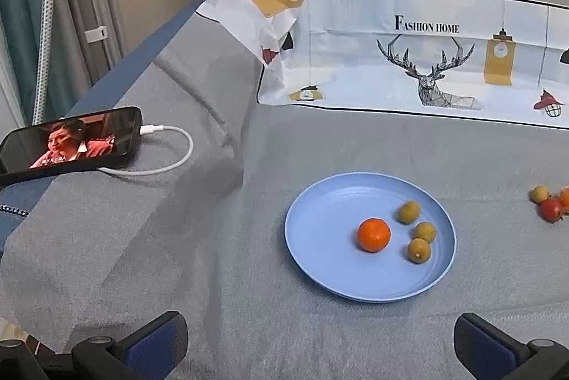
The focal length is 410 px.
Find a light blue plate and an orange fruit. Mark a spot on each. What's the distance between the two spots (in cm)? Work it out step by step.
Light blue plate: at (324, 217), depth: about 48.6 cm
Orange fruit: at (373, 235), depth: about 44.4 cm
Gap across the image: about 5.6 cm
Depth gap = 48.6 - 44.4 = 4.2 cm
Total distance = sqrt(gap across the image^2 + depth gap^2) = sqrt(5.6^2 + 4.2^2) = 7.0 cm
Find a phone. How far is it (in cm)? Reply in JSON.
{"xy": [82, 142], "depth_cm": 32.5}
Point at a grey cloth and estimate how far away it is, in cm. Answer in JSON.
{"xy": [107, 252], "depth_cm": 28.1}
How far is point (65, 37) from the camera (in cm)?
70.9
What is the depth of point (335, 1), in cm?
68.1
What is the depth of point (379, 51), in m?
0.734
